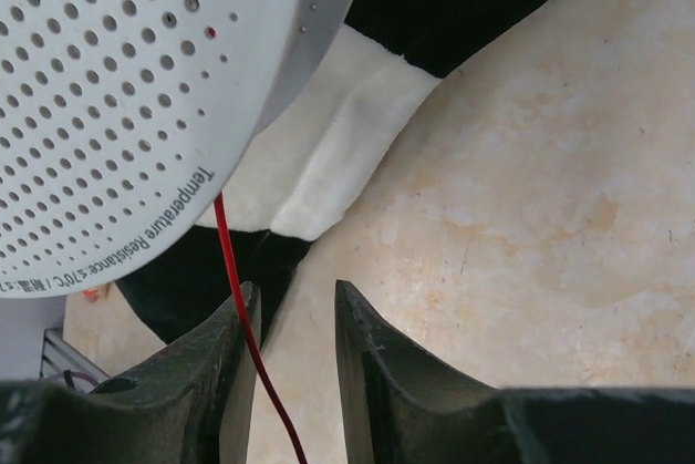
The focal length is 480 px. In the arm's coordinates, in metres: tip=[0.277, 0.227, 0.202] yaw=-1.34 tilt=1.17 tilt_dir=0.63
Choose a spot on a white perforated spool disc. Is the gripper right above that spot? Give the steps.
White perforated spool disc: at (63, 83)
Spot straight below the gripper: (297, 290)
Error right in the image ≈ 0.019 m, ignoring height (the point only appears left of the landing spot because of the viewpoint)
Error up in the image ≈ 0.034 m
Image right, in the arm's axes = (cos(yaw), sin(yaw)) = (cos(-1.34), sin(-1.34)) = (0.229, -0.973)
Image up, in the arm's axes = (-sin(yaw), cos(yaw)) = (0.973, 0.229)
Move = error right × image right + error up × image up = 0.019 × (0.229, -0.973) + 0.034 × (0.973, 0.229) = (0.037, -0.011) m
New position = tip + move = (0.277, 0.227) + (0.037, -0.011) = (0.314, 0.216) m
Distance to move = √(0.037² + (-0.011)²) = 0.039 m
Lined up (within 0.02 m)? 0.039 ≥ 0.02, so no
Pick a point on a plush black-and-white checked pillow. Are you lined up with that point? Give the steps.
Plush black-and-white checked pillow: at (438, 2)
Spot straight below the gripper: (297, 290)
Error right in the image ≈ 0.010 m
Error up in the image ≈ 0.134 m
Image right, in the arm's axes = (cos(yaw), sin(yaw)) = (cos(-1.34), sin(-1.34)) = (0.229, -0.973)
Image up, in the arm's axes = (-sin(yaw), cos(yaw)) = (0.973, 0.229)
Move = error right × image right + error up × image up = 0.010 × (0.229, -0.973) + 0.134 × (0.973, 0.229) = (0.133, 0.021) m
New position = tip + move = (0.277, 0.227) + (0.133, 0.021) = (0.410, 0.248) m
Distance to move = √(0.133² + 0.021²) = 0.135 m
Lined up (within 0.02 m)? 0.135 ≥ 0.02, so no
